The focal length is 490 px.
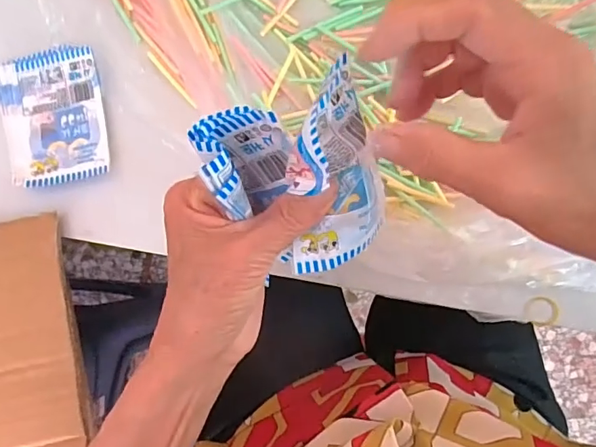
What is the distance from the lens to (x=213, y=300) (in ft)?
0.760

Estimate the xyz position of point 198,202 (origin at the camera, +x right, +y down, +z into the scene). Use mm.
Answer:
(-49, -10, 243)

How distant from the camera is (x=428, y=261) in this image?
318mm

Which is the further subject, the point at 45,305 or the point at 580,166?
the point at 45,305

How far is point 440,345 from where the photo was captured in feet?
1.725

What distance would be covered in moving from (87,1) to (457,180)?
34.1cm

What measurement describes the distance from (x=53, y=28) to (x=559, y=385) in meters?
1.040

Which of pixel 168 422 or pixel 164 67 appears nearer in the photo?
pixel 168 422

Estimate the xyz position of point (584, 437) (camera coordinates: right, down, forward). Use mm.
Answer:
(560, 418, 961)

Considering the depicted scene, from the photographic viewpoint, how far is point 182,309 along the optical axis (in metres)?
0.234

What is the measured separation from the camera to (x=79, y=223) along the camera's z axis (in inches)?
14.95

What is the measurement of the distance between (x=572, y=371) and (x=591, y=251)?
943mm

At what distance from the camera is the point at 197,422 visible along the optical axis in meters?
0.264

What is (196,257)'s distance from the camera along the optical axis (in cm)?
23.8

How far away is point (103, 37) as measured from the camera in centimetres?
38.5

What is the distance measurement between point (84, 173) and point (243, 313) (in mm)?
209

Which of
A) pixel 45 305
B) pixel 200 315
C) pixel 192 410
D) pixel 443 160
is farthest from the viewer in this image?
pixel 45 305

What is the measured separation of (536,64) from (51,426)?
37.2 centimetres

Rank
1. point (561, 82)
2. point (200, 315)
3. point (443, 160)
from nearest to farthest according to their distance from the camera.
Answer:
1. point (561, 82)
2. point (443, 160)
3. point (200, 315)

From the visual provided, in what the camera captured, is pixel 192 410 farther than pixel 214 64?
No

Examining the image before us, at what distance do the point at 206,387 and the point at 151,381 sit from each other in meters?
0.029

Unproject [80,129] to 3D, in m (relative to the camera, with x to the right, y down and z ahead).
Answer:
(-0.170, -0.074, 0.386)

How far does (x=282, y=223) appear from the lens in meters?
0.233
